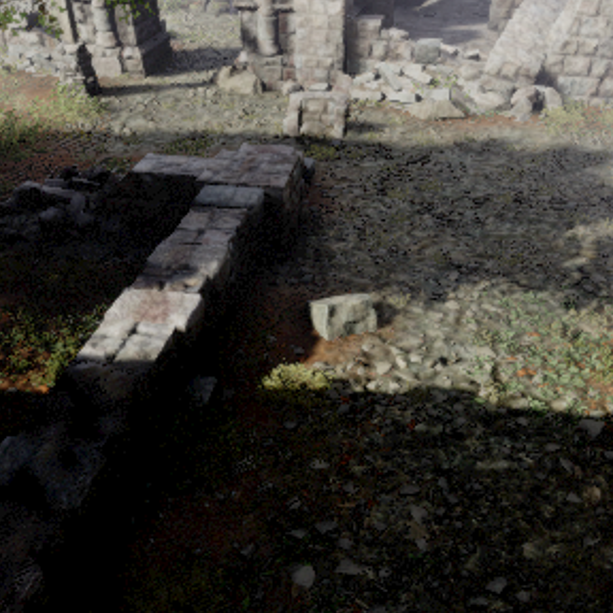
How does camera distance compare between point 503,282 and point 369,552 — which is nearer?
point 369,552

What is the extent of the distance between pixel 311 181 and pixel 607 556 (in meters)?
9.35

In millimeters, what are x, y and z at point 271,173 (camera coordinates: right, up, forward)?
(-465, 1899, 10238)

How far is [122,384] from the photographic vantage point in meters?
6.19

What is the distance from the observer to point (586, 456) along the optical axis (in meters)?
6.47

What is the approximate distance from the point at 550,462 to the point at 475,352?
201cm

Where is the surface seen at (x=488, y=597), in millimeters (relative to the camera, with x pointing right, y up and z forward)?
(1468, -2338, 5182)

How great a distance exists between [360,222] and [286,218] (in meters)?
1.87

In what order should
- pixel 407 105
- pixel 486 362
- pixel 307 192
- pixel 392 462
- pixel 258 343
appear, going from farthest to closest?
pixel 407 105 → pixel 307 192 → pixel 258 343 → pixel 486 362 → pixel 392 462

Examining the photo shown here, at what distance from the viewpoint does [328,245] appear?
35.8ft

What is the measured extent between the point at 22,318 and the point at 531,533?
6566 mm

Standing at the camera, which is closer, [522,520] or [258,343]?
[522,520]

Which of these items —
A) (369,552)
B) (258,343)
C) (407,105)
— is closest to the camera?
(369,552)

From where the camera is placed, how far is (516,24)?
733 inches

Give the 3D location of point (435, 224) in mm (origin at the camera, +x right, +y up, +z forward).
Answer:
(2206, 1328, 11428)

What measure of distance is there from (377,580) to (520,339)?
13.4 ft

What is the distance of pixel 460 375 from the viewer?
25.5 feet

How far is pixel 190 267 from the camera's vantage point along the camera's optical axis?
8.03 metres

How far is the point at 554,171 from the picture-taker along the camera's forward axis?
44.5ft

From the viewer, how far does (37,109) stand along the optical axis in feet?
54.3

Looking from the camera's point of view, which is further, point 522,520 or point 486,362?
point 486,362

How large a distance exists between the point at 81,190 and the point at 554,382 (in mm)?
8064

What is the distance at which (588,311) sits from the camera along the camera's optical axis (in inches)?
340
